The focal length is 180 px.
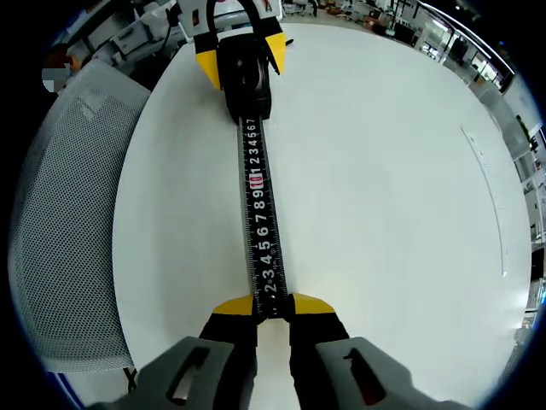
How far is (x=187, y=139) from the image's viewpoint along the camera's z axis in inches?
6.81

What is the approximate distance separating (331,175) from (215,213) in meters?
0.11

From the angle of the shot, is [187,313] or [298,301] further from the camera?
[187,313]

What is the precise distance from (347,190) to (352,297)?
0.09 metres

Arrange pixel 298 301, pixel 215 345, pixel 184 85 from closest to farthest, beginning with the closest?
pixel 215 345, pixel 298 301, pixel 184 85

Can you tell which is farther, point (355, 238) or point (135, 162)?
point (135, 162)

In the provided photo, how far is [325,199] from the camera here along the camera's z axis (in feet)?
0.48

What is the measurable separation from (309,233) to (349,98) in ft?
0.59

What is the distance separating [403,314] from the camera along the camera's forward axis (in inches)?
4.49

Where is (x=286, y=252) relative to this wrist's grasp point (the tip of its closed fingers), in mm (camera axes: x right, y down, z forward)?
(5, -30, 11)

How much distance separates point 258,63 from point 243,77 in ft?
0.06

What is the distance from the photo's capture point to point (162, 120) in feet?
0.62

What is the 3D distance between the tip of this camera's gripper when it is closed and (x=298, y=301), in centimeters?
3.4

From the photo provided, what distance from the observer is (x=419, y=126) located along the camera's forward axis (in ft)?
0.56

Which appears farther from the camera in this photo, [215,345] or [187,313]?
[187,313]

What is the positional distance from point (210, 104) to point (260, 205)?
16.1 centimetres

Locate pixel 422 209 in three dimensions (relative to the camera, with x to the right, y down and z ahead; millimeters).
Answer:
(152, -2, 140)

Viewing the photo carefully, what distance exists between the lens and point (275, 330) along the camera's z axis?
0.12 meters

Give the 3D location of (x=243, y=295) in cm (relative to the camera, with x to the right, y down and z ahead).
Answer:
(-2.4, 6.5, 12.8)

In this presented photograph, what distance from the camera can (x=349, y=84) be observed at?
19.3cm

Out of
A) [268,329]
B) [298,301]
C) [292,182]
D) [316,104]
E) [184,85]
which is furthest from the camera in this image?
[184,85]

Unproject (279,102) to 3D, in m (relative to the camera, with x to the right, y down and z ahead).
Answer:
(0.005, -0.125, 0.182)

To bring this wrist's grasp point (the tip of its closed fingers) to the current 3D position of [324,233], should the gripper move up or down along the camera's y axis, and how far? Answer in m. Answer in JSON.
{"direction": "up", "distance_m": 0.044}

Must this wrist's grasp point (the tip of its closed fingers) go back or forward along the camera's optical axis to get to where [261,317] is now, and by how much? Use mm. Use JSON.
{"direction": "back", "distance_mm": 28}

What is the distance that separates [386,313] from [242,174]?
0.17m

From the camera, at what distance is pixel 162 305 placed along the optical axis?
0.414 ft

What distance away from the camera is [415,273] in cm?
12.4
